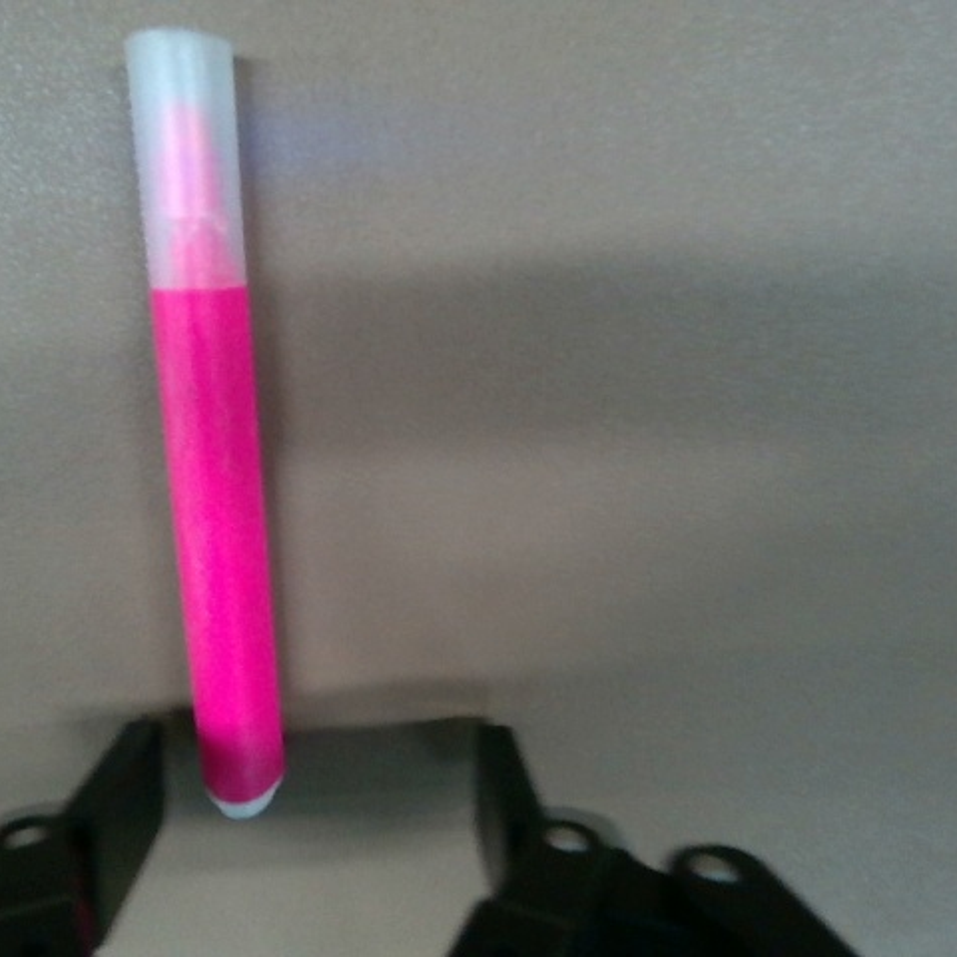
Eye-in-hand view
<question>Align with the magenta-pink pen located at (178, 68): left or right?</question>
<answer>left</answer>
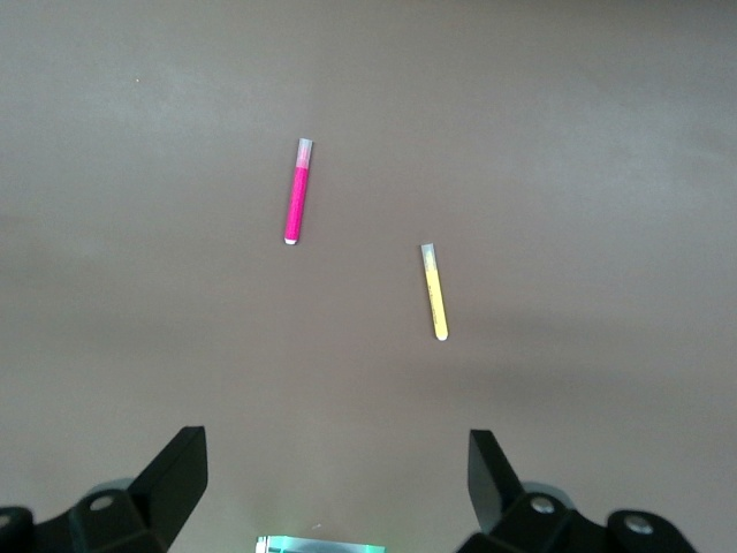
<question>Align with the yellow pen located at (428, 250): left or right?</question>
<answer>right</answer>
